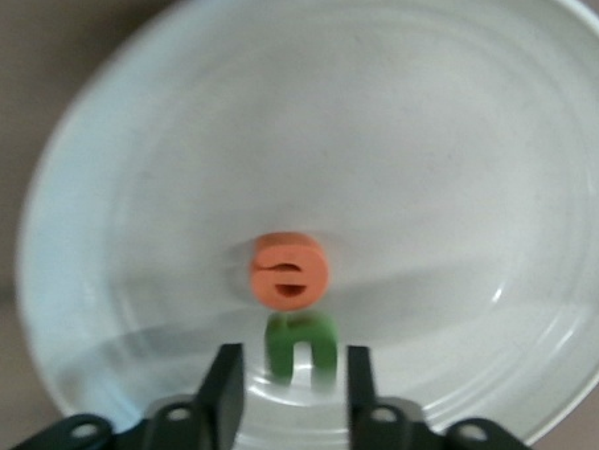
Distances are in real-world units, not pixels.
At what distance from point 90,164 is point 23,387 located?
3.89 inches

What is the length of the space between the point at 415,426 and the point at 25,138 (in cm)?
13.2

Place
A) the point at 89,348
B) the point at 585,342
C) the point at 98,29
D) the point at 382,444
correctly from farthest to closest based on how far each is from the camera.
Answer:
1. the point at 585,342
2. the point at 89,348
3. the point at 98,29
4. the point at 382,444

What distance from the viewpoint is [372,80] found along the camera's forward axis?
0.486ft

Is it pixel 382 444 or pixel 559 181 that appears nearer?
pixel 382 444

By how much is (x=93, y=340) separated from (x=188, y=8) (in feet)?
0.334

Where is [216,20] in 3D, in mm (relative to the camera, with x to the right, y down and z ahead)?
(-20, -49, 121)

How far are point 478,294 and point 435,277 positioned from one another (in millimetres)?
19

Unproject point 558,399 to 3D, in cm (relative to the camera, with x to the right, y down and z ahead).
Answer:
(9.9, 6.6, 19.3)

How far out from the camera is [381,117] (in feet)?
0.504

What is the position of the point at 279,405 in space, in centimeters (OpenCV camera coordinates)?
(-0.7, 6.8, 19.8)

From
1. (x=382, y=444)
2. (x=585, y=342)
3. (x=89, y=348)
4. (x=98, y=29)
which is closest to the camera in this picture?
(x=382, y=444)

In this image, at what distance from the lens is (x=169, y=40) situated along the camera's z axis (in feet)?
0.395

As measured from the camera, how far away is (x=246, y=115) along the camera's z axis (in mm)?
148

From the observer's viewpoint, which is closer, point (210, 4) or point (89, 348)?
point (210, 4)

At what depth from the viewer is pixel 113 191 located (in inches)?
5.73

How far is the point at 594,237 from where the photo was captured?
173 mm

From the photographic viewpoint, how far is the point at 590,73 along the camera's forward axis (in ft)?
0.461

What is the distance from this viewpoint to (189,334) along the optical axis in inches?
7.02

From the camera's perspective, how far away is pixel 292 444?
203 mm

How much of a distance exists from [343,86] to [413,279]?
7.4 cm

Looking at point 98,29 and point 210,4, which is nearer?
point 210,4

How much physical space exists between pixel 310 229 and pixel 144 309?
0.193 feet
